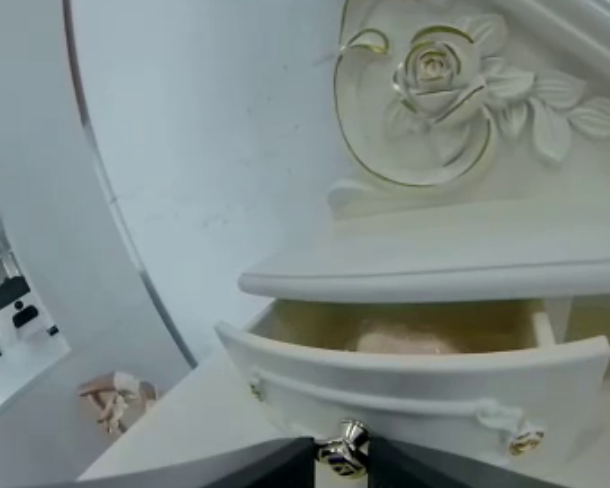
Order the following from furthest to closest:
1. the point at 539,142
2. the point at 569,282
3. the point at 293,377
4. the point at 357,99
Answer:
1. the point at 357,99
2. the point at 539,142
3. the point at 293,377
4. the point at 569,282

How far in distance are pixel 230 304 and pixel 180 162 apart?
276 millimetres

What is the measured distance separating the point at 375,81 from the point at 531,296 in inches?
7.85

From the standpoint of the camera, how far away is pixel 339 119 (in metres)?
0.23

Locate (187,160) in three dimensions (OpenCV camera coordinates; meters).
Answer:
(-0.197, -0.144, 0.459)

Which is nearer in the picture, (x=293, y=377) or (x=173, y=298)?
(x=293, y=377)

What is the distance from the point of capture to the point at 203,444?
0.511ft

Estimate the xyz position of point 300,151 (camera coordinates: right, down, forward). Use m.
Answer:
(-0.007, -0.111, 0.335)

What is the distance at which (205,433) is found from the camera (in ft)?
0.55

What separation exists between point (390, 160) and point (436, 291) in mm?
155

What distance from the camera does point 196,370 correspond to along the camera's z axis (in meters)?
0.26

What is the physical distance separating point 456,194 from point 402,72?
10.2cm

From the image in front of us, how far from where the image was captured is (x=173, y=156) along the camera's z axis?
48.0 centimetres

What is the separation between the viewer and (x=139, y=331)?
2.205ft

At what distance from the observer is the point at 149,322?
0.70 meters

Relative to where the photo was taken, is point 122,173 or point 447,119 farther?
point 122,173

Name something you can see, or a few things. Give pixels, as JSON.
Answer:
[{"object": "small cream drawer", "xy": [418, 381]}]

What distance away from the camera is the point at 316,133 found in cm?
31.4
